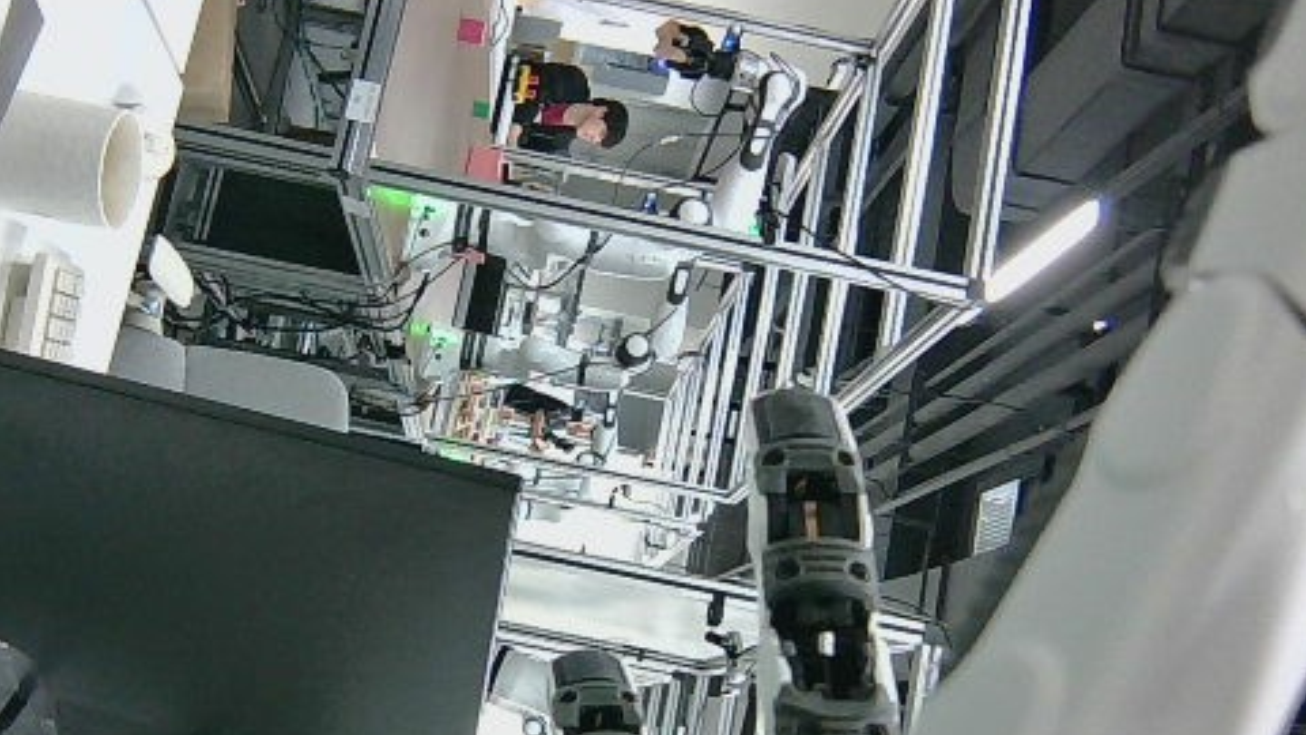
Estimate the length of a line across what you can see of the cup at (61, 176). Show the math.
True size ≈ 8.1 cm
Opposite edges: (54, 219), (74, 101)
Apparent size = √((74 - 54)² + (219 - 101)²) = 120 px
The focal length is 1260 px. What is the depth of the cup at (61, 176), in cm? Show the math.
Distance = focal length · true size / apparent size = 1260 · 8.1 / 120 = 85.0 cm
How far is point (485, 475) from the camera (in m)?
0.51
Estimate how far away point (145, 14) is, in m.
1.13
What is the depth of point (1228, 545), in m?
0.09
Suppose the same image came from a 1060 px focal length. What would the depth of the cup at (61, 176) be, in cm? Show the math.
Distance = focal length · true size / apparent size = 1060 · 8.1 / 120 = 71.5 cm
